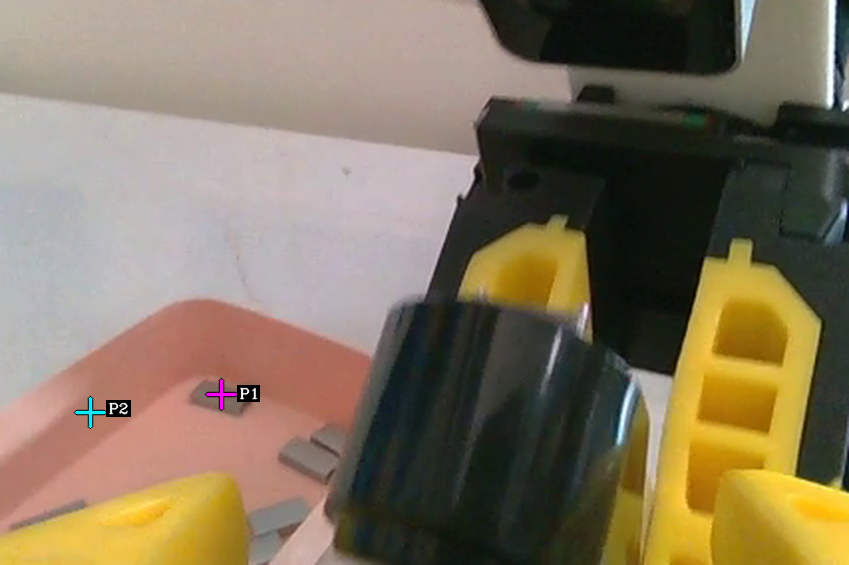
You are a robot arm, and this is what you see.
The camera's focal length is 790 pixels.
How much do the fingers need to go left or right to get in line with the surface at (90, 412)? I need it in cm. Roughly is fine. Left 16 cm
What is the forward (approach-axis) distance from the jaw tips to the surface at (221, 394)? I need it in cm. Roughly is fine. 23 cm
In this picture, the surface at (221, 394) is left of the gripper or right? Left
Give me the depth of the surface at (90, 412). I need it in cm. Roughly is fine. 33 cm
